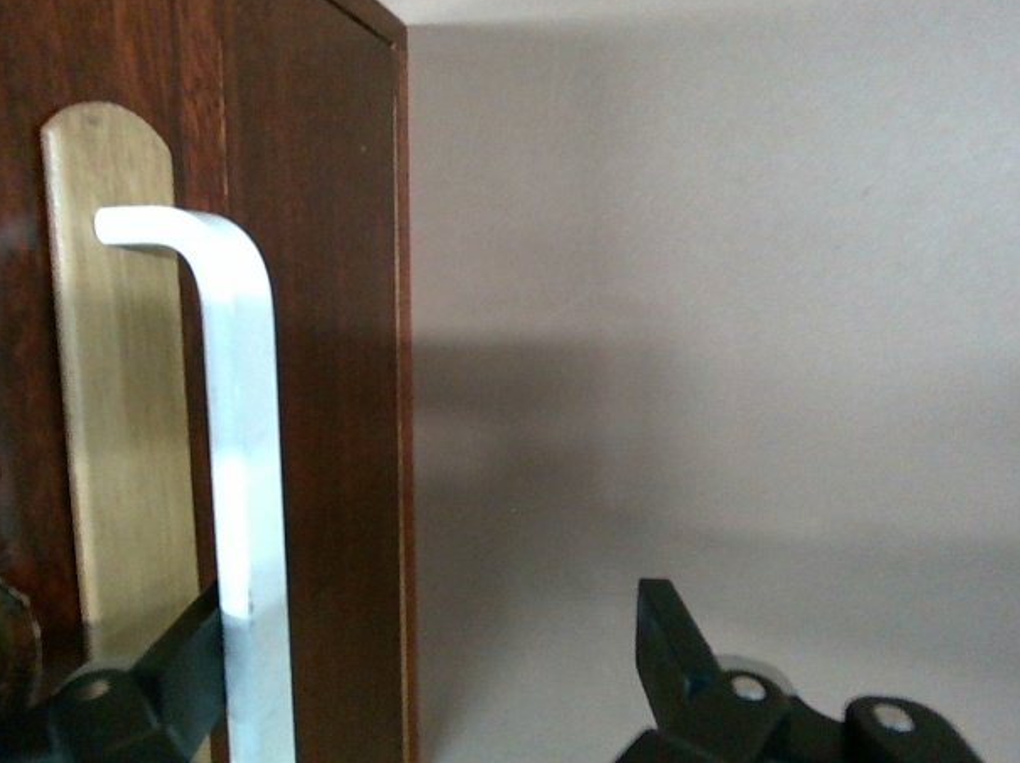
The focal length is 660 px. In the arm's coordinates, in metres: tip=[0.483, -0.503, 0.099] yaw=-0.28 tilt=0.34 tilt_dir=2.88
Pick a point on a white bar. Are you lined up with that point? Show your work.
White bar: pixel (223, 258)
Where the gripper would land: (552, 492)
Gap right in the picture ≈ -0.023 m
Gap up in the picture ≈ 0.086 m
Picture right, in the arm's axes = (cos(yaw), sin(yaw)) = (cos(-0.28), sin(-0.28)) = (0.961, -0.276)
Picture up, in the arm's axes = (-sin(yaw), cos(yaw)) = (0.276, 0.961)
Move = gap right * picture right + gap up * picture up = -0.023 * (0.961, -0.276) + 0.086 * (0.276, 0.961) = (0.002, 0.089) m
Target = tip + move = (0.483, -0.503) + (0.002, 0.089) = (0.485, -0.414) m
Length of the move = sqrt(0.002^2 + 0.089^2) = 0.089 m
Lined up (within 0.02 m)? 0.089 >= 0.02, so no
